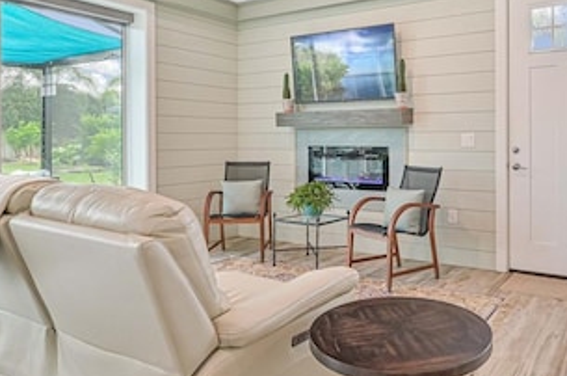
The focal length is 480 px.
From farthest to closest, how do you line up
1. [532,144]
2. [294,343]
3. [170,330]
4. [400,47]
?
1. [400,47]
2. [532,144]
3. [294,343]
4. [170,330]

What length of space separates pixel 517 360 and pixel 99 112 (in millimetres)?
4106

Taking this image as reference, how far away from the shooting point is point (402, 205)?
12.1ft

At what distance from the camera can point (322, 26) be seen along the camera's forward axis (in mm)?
4866

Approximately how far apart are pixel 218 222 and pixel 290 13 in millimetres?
2290

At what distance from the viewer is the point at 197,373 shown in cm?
162

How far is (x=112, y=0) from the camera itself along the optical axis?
451 cm

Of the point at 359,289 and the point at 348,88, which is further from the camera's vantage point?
the point at 348,88

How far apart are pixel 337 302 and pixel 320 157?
3166 mm

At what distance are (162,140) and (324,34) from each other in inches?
75.0

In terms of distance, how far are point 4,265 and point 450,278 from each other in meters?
2.96

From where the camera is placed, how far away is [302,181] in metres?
5.19

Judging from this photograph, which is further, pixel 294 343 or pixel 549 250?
pixel 549 250

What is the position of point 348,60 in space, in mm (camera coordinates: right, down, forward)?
(660, -1248, 4578)

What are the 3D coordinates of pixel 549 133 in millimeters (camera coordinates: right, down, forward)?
(2138, -434, 3524)

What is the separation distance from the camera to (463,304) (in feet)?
10.5

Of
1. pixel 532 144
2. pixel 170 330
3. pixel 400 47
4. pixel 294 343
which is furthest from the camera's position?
pixel 400 47

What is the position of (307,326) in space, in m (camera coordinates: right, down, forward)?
(0.11, 0.50, 1.84)

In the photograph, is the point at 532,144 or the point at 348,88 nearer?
the point at 532,144

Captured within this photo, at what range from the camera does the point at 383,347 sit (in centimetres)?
144

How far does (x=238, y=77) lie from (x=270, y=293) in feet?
13.8

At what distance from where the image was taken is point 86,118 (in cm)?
476

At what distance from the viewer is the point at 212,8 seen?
17.1ft
